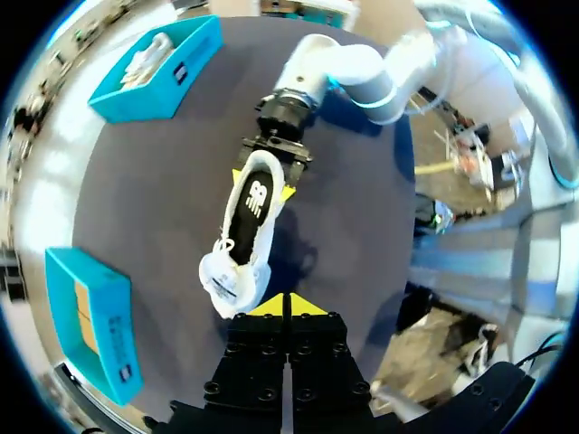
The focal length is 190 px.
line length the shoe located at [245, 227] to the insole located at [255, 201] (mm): 49
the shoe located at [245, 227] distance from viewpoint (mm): 325
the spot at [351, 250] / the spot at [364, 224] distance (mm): 60
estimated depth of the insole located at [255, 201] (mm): 328
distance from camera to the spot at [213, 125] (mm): 379
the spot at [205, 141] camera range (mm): 373
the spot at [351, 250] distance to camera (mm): 372
